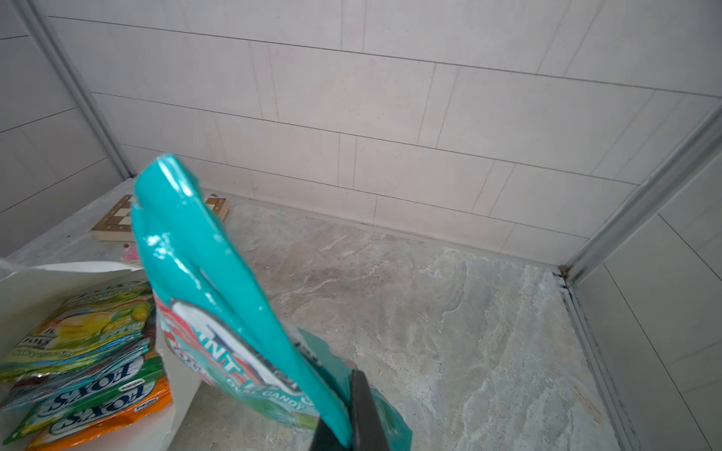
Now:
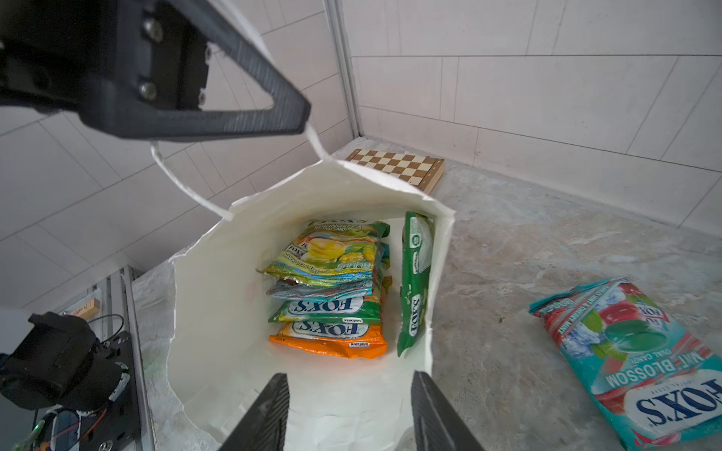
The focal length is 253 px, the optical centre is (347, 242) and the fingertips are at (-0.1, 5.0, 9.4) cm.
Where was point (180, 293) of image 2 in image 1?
out of view
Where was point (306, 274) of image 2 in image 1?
[55, 362]
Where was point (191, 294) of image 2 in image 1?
out of view
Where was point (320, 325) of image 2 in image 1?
[94, 409]
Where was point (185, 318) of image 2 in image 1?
out of view
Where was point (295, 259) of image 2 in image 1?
[36, 351]
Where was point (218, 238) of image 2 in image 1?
out of view
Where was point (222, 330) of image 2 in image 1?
out of view
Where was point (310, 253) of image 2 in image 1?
[61, 336]
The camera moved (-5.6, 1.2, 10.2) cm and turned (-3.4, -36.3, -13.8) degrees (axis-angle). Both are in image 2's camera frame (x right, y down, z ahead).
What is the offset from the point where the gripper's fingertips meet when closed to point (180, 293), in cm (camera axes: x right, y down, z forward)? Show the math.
In image 1: out of view, so can't triangulate
Depth by eye ≈ 18.3 cm
Right of the camera ≈ -12.1 cm
Down from the camera ≈ 3.4 cm
Offset = (right, down, depth) − fingertips = (-12.1, 3.4, 18.3) − (-0.1, 5.0, 9.4) = (-12.0, -1.6, 8.9) cm
Is that point where the fingertips would close? no
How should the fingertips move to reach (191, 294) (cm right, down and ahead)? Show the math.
In image 1: out of view, so can't triangulate
Depth by eye ≈ 19.3 cm
Right of the camera ≈ -11.9 cm
Down from the camera ≈ 3.6 cm
Offset = (right, down, depth) − fingertips = (-11.9, 3.6, 19.3) − (-0.1, 5.0, 9.4) = (-11.8, -1.4, 9.9) cm
Is that point where the fingertips would close? no
